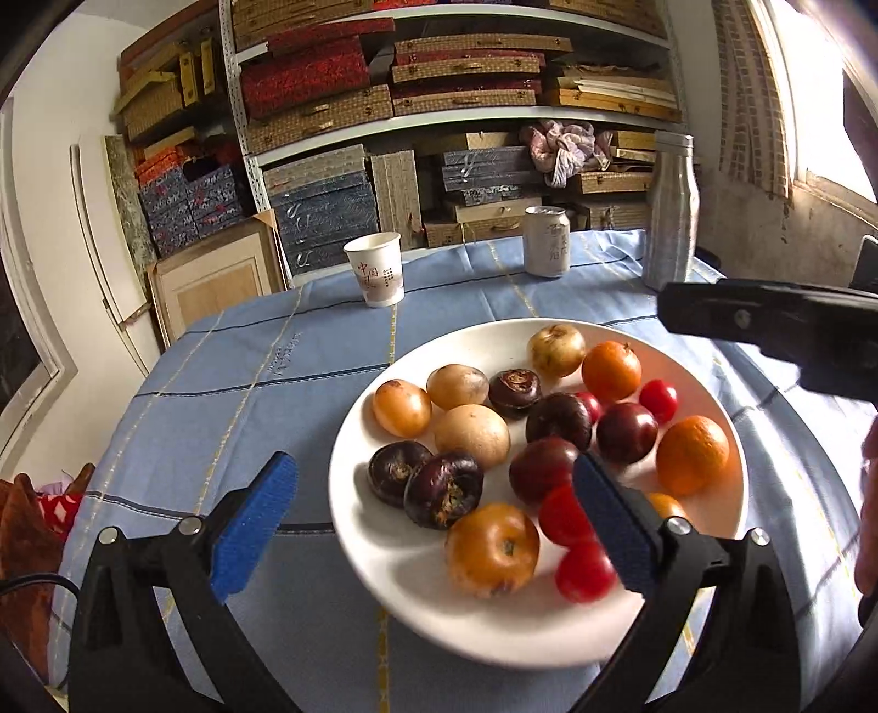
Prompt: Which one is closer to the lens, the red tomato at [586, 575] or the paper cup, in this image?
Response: red tomato

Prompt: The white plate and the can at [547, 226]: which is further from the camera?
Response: can

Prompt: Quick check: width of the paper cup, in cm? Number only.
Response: 5.8

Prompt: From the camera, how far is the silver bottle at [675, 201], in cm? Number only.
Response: 29.3

